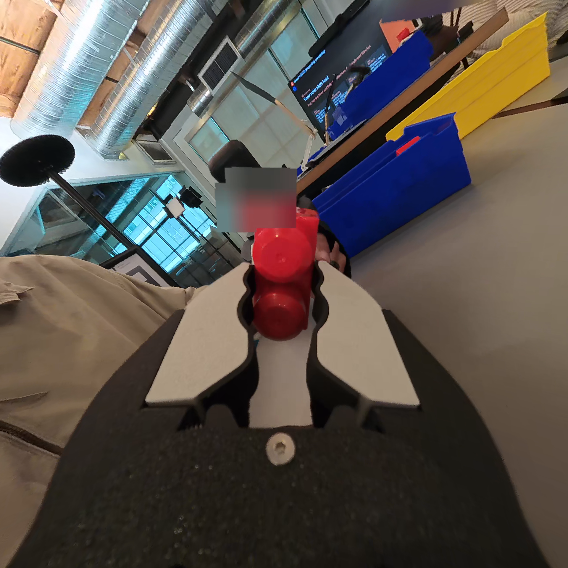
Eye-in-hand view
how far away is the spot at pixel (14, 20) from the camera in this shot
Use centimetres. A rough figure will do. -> 206 cm.
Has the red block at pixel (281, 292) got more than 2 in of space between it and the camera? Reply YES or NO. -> YES.
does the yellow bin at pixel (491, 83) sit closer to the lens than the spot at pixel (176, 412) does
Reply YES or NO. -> NO.
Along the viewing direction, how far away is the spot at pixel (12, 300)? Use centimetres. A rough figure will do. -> 30 cm.
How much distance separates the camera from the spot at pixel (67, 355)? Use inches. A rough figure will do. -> 12 in.
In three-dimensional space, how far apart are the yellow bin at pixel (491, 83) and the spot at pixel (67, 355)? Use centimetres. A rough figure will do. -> 87 cm.
